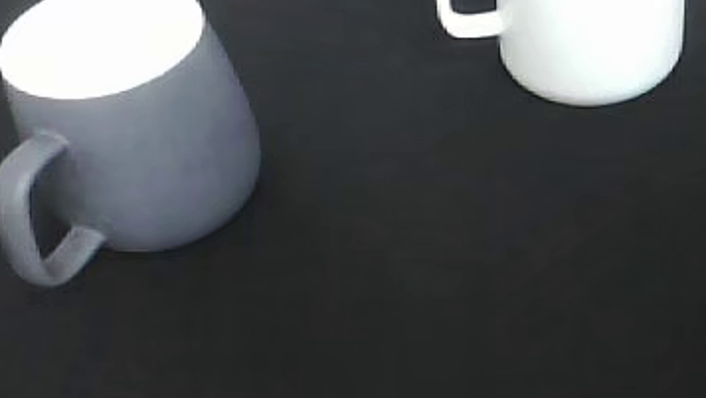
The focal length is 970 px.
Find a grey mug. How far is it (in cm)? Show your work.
Location: (117, 121)
Opposite edges: (9, 153), (238, 81)
Span in pixels = sqrt((238 - 9)**2 + (153 - 81)**2) = 240 px
Physical span ~ 8.9 cm
Distance = focal length * physical span / span in pixels = 970 * 8.9 / 240 = 36.0 cm
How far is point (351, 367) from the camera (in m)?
0.358
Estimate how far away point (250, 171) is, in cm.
41.8
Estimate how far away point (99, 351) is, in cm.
37.0
